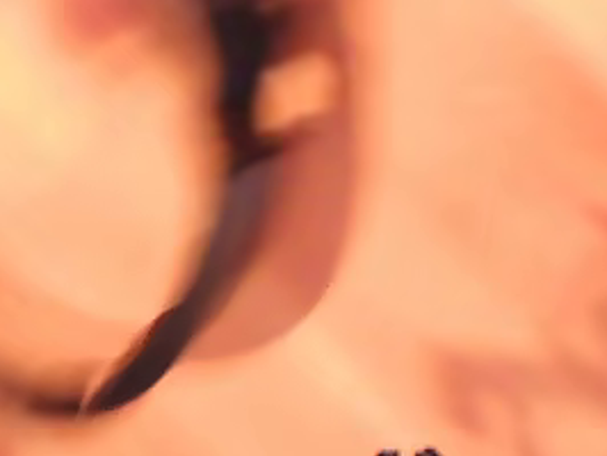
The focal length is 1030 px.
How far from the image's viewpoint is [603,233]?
18.1 cm

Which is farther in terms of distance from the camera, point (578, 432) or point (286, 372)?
point (286, 372)

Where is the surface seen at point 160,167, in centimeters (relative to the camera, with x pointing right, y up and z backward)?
(-2.8, 1.2, -20.9)

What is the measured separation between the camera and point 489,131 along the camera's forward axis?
0.180 m

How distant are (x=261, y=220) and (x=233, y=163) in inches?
0.50

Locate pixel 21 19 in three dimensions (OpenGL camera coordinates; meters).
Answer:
(-0.054, 0.040, -0.205)

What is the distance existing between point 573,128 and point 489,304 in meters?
0.040

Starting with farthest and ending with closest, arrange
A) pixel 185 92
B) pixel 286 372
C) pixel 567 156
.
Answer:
1. pixel 286 372
2. pixel 185 92
3. pixel 567 156

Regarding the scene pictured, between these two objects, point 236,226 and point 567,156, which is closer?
point 567,156

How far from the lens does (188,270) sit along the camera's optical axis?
0.219 m

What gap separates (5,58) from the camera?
0.691 feet

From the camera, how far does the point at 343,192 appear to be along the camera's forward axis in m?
0.197

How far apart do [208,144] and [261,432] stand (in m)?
0.070

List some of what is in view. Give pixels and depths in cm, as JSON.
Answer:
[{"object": "smeared sunglasses", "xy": [231, 153], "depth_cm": 20.2}]

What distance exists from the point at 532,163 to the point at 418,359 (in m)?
0.050

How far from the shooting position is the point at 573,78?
0.170 meters

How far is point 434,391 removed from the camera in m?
0.210

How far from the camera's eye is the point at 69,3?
19.9 centimetres
